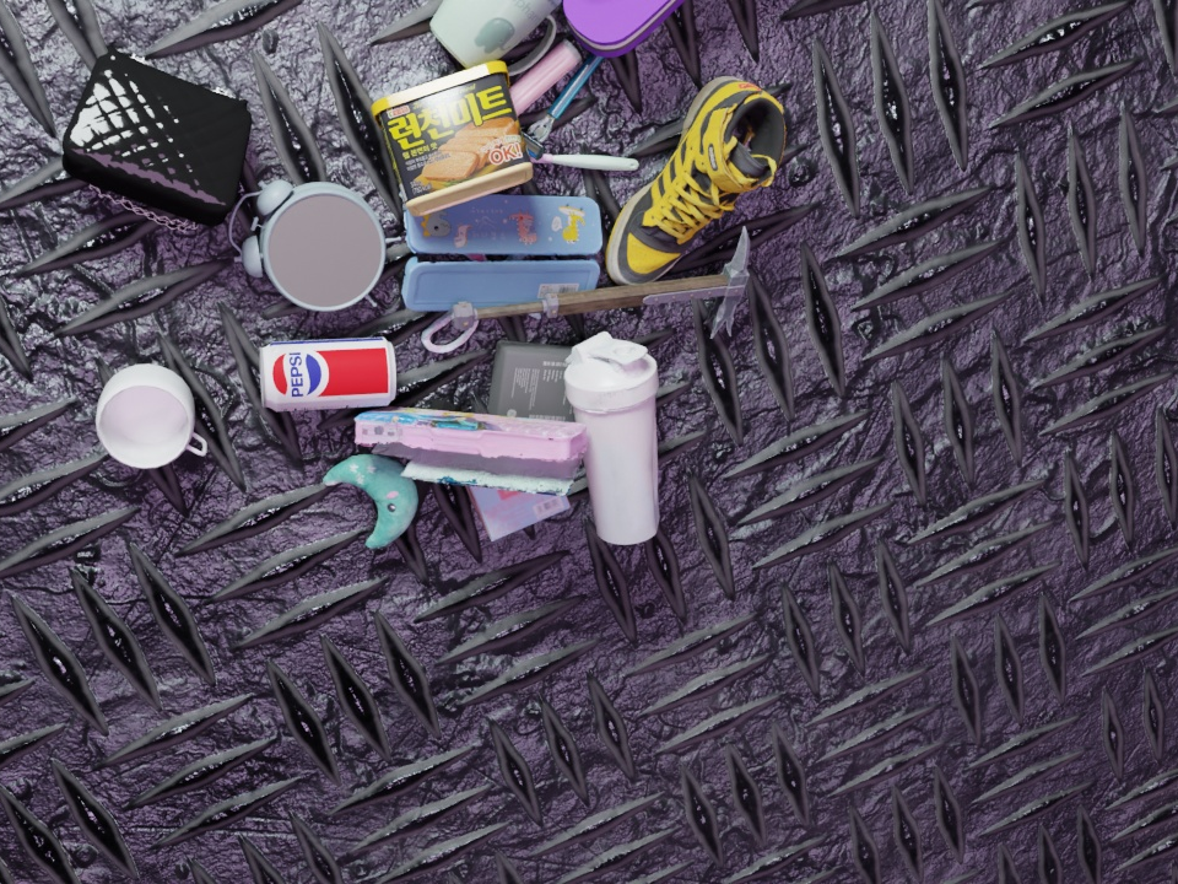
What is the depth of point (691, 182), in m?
1.085
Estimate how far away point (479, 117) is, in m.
1.092
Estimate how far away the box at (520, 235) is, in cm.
113.7
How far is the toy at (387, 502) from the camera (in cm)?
121.4
